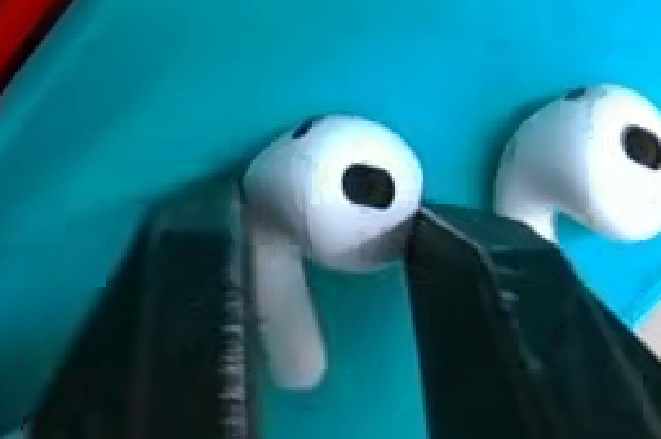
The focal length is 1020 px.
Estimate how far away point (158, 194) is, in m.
0.11
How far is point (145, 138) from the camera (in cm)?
10.5
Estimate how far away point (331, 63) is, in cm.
11.1
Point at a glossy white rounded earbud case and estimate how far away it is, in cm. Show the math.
Position in the image: (595, 156)
Endpoints: (588, 224), (593, 87)
Apparent size = sqrt((593 - 588)^2 + (224 - 87)^2) = 137 px
Real size: about 1.5 cm
Distance from the camera = focal length * real size / apparent size = 1020 * 1.5 / 137 = 11.2 cm
